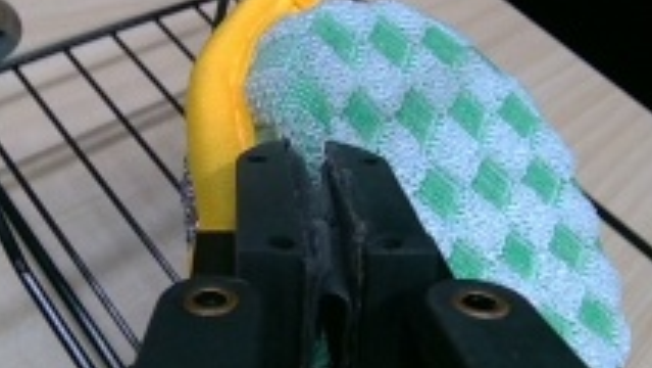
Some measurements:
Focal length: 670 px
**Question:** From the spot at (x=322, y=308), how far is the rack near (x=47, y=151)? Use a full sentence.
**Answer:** The actual distance between the spot at (x=322, y=308) and the rack near (x=47, y=151) is close to 165 millimetres.

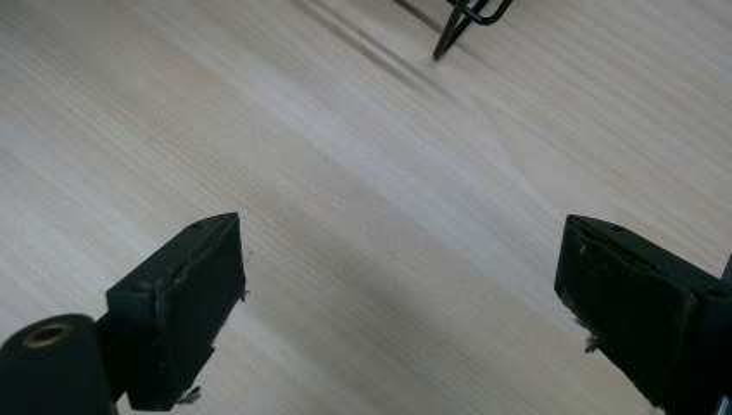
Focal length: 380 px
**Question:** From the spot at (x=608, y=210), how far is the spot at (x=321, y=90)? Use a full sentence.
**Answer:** The actual distance between the spot at (x=608, y=210) and the spot at (x=321, y=90) is close to 148 millimetres.

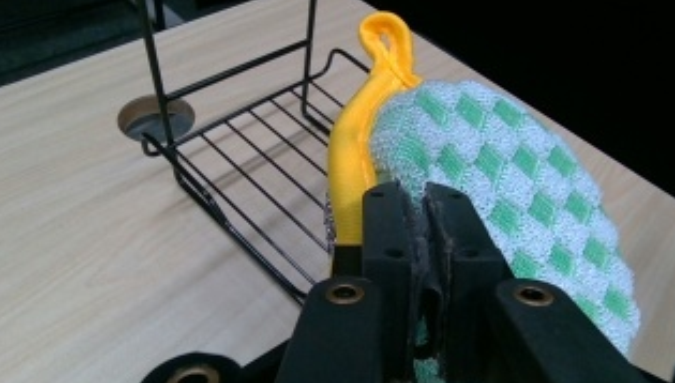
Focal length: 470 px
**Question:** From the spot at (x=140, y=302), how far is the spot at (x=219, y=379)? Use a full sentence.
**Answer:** The actual distance between the spot at (x=140, y=302) and the spot at (x=219, y=379) is close to 206 millimetres.

